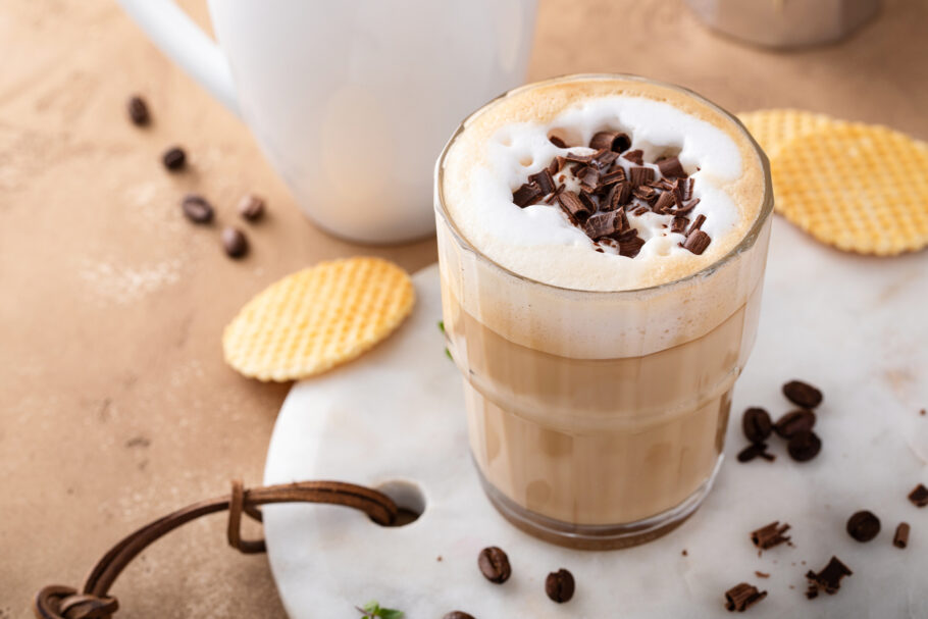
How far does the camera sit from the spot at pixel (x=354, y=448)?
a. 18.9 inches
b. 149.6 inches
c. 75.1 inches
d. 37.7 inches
a. 18.9 inches
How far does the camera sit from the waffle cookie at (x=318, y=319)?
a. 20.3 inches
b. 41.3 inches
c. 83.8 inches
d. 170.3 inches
a. 20.3 inches
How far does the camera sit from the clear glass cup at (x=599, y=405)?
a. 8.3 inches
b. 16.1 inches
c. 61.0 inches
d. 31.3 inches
b. 16.1 inches
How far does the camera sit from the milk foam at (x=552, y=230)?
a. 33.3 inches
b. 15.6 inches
b. 15.6 inches
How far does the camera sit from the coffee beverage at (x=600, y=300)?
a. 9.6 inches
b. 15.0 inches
b. 15.0 inches
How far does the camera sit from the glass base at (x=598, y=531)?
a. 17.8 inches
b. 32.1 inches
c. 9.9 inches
a. 17.8 inches
